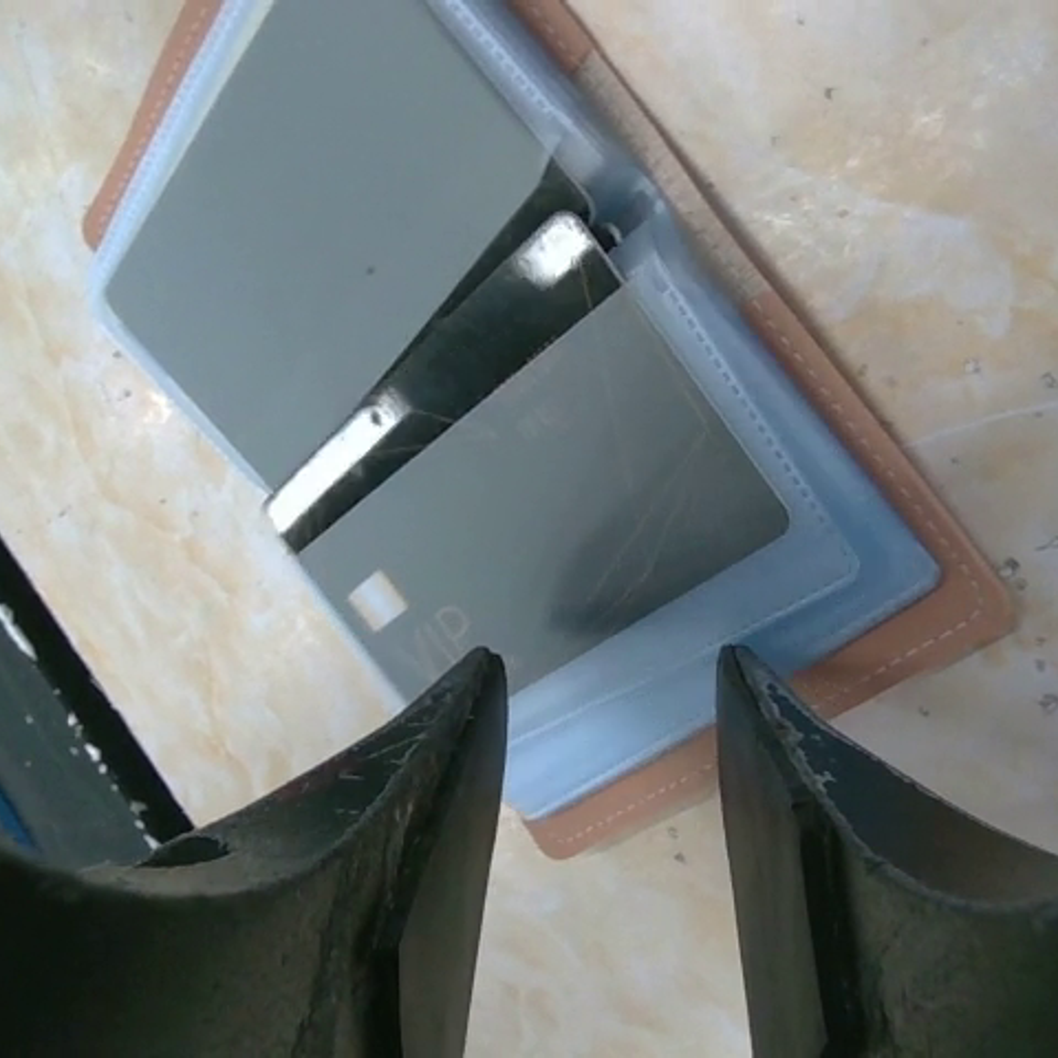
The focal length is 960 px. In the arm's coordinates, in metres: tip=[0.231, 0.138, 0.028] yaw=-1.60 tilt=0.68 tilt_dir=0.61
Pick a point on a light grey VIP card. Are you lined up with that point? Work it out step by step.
Light grey VIP card: at (578, 505)
Where the gripper would land, going straight down: (631, 648)
Offset right in the image ~ -0.008 m
Offset up in the image ~ 0.024 m
Image right, in the arm's axes = (cos(yaw), sin(yaw)) = (cos(-1.60), sin(-1.60)) = (-0.029, -1.000)
Image up, in the arm's axes = (-sin(yaw), cos(yaw)) = (1.000, -0.029)
Move = offset right * image right + offset up * image up = -0.008 * (-0.029, -1.000) + 0.024 * (1.000, -0.029) = (0.024, 0.007) m
Target = tip + move = (0.231, 0.138) + (0.024, 0.007) = (0.255, 0.145) m
Length of the move = sqrt(0.024**2 + 0.007**2) = 0.025 m
Lined up (within 0.02 m)? 0.025 >= 0.02, so no
